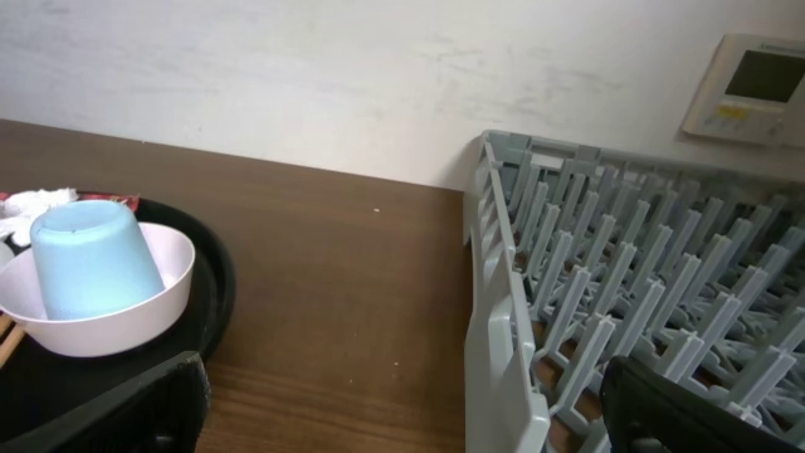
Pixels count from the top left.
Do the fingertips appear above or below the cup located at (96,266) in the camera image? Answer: The fingertips appear below the cup located at (96,266) in the camera image.
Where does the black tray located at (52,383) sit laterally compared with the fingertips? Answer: Maybe 22.8 centimeters left.
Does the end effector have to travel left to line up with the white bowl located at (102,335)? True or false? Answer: True
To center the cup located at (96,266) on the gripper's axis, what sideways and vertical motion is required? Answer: Go 19.9 centimeters left and 6.3 centimeters down.
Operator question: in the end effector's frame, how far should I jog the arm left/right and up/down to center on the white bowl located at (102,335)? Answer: Go 19.9 centimeters left and 10.8 centimeters down.
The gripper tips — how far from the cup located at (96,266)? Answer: About 26.1 centimeters from the cup located at (96,266).
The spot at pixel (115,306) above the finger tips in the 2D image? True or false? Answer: True.
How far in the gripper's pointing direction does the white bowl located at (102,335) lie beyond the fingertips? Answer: Around 14.2 centimeters to go.
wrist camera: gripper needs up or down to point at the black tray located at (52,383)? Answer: Move down in the image.
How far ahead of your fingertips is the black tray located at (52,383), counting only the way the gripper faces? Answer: Roughly 12.5 centimeters.
